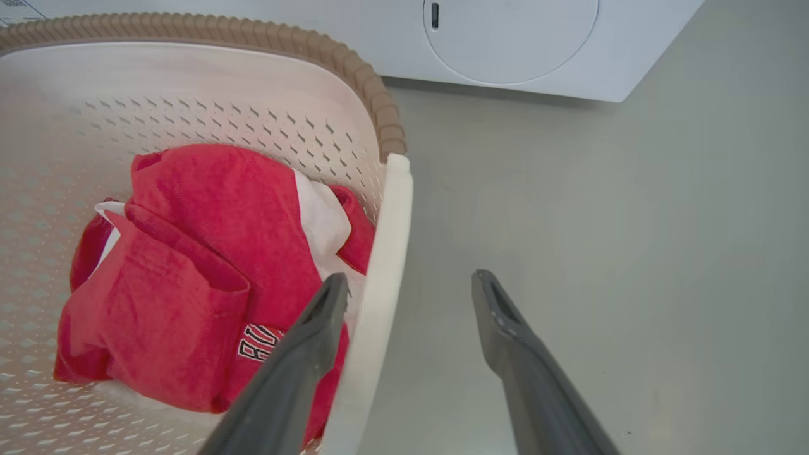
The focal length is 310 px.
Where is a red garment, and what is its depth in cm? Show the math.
Position in the image: (181, 313)
Endpoints: (167, 403), (225, 146)
Apparent size = √((225 - 167)² + (403 - 146)²) = 263 px
True size ≈ 16.5 cm
Distance from the camera = focal length × true size / apparent size = 310 × 16.5 / 263 = 19.4 cm
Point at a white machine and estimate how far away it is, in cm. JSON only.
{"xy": [571, 48], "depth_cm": 17.5}
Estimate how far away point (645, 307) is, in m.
0.240
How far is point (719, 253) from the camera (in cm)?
24.3
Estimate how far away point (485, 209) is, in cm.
26.8
